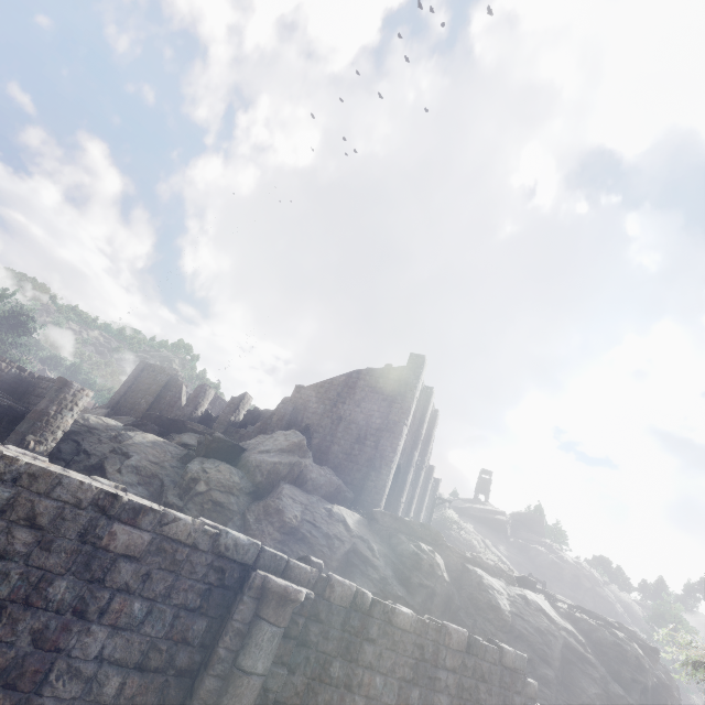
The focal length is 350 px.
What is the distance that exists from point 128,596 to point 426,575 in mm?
14882

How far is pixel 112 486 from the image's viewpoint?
19.4ft

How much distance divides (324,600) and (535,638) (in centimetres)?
1507

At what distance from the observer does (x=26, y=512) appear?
4941mm

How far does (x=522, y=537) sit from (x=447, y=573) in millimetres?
70315

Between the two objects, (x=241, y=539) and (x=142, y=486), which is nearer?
(x=241, y=539)

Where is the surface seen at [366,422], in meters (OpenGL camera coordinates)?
(1.05, -5.34, -26.91)

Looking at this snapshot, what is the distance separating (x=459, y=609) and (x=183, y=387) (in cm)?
3000

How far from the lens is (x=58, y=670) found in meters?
4.78

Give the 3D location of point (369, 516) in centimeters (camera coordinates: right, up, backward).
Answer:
(96, -921, -1984)

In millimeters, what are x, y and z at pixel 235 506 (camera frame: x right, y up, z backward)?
(-5710, -7479, -17156)

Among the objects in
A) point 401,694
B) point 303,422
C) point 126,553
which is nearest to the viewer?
point 126,553

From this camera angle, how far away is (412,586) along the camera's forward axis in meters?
16.4

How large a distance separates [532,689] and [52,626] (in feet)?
36.4

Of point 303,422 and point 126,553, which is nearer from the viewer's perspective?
point 126,553

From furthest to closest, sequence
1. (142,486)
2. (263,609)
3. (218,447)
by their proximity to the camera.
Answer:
(218,447), (142,486), (263,609)

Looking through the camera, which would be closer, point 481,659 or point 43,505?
point 43,505

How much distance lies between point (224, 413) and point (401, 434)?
52.1 ft

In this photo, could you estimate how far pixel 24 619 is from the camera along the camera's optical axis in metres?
4.71

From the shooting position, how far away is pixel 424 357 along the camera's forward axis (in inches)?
1110

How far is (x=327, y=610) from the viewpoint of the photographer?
6871 mm

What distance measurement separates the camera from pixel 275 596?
587cm

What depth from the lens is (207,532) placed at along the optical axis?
19.9 ft
